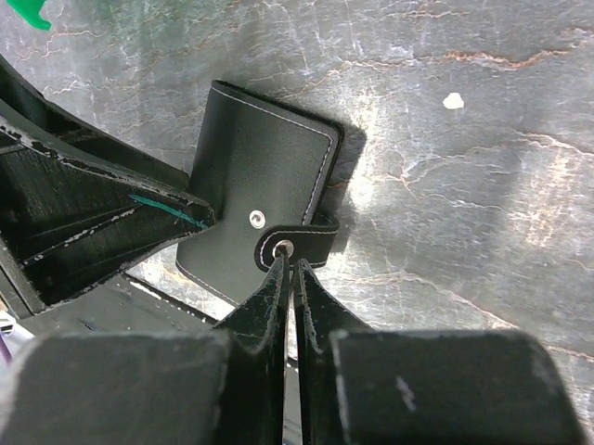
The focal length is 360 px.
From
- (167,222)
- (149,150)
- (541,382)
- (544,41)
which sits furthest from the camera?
(149,150)

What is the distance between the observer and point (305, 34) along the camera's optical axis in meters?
0.164

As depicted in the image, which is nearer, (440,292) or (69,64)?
(440,292)

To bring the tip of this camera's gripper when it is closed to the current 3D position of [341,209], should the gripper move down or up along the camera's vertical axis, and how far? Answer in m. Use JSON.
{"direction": "up", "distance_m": 0.025}

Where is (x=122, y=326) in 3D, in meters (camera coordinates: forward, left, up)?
(0.284, 0.135, -0.081)

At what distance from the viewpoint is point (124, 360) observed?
0.033m

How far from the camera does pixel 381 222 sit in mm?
167

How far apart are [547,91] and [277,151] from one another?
4.13 inches

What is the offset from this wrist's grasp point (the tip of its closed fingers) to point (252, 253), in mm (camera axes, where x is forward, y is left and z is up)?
(32, 19, 3)

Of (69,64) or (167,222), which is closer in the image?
(167,222)

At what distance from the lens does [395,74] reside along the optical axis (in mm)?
150

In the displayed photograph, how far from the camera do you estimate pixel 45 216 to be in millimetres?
138

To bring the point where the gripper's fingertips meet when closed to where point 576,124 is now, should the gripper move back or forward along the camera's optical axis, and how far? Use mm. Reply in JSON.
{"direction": "back", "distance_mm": 24}

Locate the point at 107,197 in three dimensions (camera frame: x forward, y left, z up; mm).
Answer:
(148, 77, 11)

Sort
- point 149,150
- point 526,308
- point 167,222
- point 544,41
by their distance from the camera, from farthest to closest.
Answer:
point 149,150, point 167,222, point 526,308, point 544,41

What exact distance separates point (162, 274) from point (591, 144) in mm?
239

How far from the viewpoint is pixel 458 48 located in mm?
137

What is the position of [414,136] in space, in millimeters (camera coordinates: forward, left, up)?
(152, -50, 36)

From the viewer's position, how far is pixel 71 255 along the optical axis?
0.148 metres

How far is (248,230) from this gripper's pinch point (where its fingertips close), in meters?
0.041

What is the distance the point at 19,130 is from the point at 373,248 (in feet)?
0.473

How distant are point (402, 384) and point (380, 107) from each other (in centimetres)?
14.3

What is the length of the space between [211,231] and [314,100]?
8.5 centimetres

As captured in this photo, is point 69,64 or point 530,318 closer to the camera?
point 530,318

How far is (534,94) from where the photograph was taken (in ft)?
0.423

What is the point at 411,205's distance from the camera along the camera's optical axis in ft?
0.520

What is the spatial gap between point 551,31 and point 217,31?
5.74 inches
